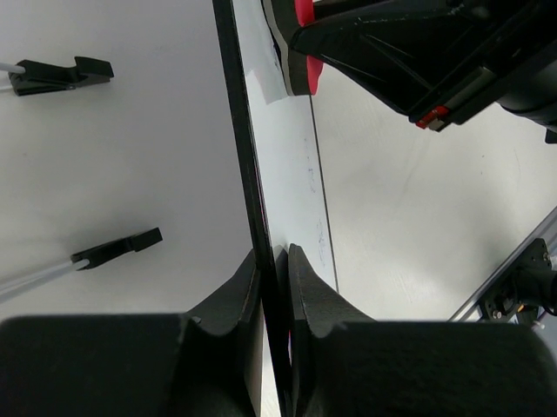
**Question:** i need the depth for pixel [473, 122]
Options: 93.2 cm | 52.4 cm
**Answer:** 52.4 cm

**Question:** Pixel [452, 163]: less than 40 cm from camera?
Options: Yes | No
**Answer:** No

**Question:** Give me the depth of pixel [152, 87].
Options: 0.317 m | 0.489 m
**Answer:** 0.317 m

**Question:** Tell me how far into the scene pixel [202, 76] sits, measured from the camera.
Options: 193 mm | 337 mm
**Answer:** 337 mm

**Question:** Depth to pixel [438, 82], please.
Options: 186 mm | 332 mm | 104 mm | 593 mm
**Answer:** 186 mm

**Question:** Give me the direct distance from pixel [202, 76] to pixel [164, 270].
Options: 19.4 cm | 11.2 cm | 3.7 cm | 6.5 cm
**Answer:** 19.4 cm

